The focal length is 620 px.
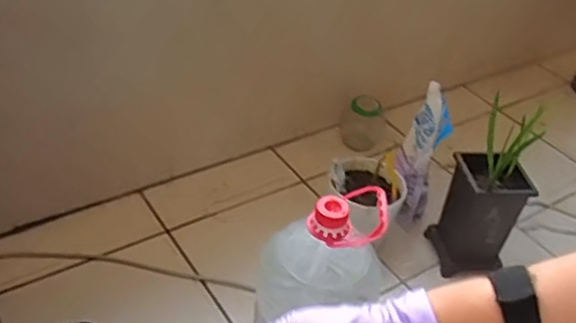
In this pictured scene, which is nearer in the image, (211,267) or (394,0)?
(211,267)

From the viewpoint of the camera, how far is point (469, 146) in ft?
4.626

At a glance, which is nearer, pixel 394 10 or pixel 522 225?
pixel 522 225

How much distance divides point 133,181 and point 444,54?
111.7 centimetres

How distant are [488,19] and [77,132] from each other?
46.20 inches

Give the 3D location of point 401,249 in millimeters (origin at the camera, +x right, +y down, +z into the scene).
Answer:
(208, 160, 1127)

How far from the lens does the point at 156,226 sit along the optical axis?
110.2 centimetres

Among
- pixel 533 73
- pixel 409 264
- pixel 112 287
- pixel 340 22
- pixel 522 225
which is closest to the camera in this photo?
pixel 112 287

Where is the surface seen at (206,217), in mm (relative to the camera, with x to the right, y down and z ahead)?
(-151, 103, 1138)

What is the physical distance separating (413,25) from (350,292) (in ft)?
4.135

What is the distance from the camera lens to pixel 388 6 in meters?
1.815

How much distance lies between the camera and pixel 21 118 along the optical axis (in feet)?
3.670

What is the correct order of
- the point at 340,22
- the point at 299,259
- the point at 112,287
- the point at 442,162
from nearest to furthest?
the point at 299,259
the point at 112,287
the point at 442,162
the point at 340,22

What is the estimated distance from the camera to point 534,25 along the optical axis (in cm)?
172.2

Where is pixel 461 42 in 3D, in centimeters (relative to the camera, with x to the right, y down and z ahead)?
(52.4, -36.0, 186.9)

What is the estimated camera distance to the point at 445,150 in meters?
1.411

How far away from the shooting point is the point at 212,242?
1093 mm

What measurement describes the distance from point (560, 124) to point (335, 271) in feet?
3.184

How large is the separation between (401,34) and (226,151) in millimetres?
837

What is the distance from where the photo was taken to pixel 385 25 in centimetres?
187.9

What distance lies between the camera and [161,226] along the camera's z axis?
3.619 feet

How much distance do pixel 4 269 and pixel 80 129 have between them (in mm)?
306

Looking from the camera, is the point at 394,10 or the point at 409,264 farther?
the point at 394,10
